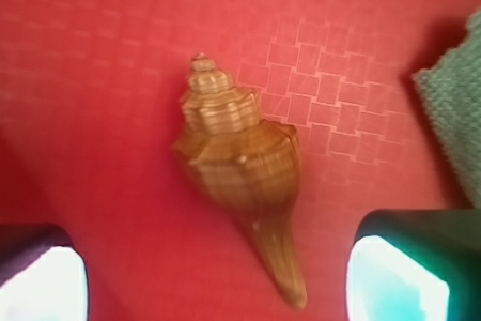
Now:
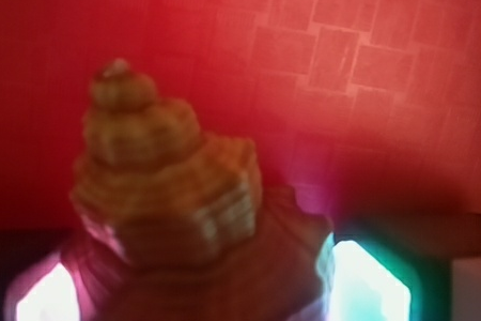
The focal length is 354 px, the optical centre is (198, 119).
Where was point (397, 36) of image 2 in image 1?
[340, 49]
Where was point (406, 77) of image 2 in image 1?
[347, 70]
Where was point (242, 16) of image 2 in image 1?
[262, 39]
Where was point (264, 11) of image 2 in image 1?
[273, 36]
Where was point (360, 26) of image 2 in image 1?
[321, 44]
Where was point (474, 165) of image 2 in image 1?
[390, 118]
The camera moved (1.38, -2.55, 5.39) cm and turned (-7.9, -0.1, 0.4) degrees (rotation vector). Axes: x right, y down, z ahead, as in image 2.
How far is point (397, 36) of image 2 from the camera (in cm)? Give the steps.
Same point in image 1: (340, 49)
Lens distortion: too large to triangulate
Estimated depth ≈ 5.7 cm
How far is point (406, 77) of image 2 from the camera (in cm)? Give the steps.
Same point in image 1: (347, 70)
Lens distortion: too large to triangulate
Estimated depth ≈ 5.9 cm
